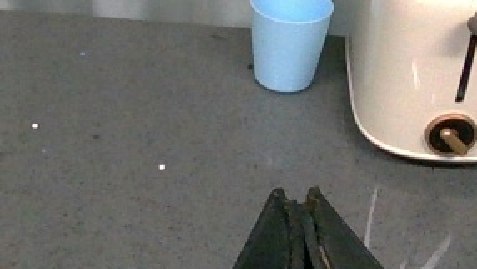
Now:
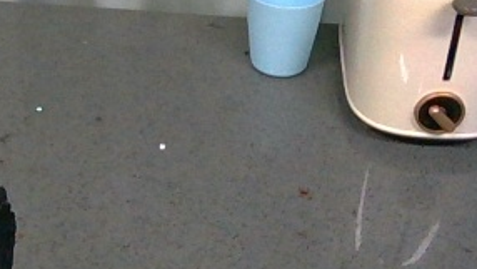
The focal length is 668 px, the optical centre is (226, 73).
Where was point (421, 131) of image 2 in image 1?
[431, 153]
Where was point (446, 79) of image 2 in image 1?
[458, 100]
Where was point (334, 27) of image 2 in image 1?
[341, 40]
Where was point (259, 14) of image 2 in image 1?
[263, 28]
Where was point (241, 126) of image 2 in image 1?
[243, 145]
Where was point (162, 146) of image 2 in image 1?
[162, 166]
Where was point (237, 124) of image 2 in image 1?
[240, 143]
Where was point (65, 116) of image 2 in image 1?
[62, 133]
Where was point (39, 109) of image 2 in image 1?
[34, 125]
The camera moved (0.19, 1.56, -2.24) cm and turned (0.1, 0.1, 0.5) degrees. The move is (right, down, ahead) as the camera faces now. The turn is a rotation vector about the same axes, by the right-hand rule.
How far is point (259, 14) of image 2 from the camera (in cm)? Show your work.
In image 1: (263, 28)
Lens distortion: small
Without the rotation = (263, 28) rotated by (-0.1, -0.1, -0.5) degrees = (261, 29)
Parallax in y = 29 − 14 = 15 px
Pixels from centre = 29 − 73 = -44 px
Depth = (focal length × move down − pixels from centre × move ahead) / parallax = (668 × 1.56 − (-44) × (-2.24)) / 15 = (1042.08 − 98.56) / 15 = 943.52 / 15 = 62.9 cm
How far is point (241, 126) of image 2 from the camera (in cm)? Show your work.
In image 1: (243, 145)
Lens distortion: small
Without the rotation = (243, 145) rotated by (-0.1, -0.1, -0.5) degrees = (242, 146)
Parallax in y = 146 − 126 = 20 px
Pixels from centre = 146 − 73 = 73 px
Depth = (focal length × move down − pixels from centre × move ahead) / parallax = (668 × 1.56 − 73 × (-2.24)) / 20 = (1042.08 − (-163.52)) / 20 = 1205.6 / 20 = 60.3 cm
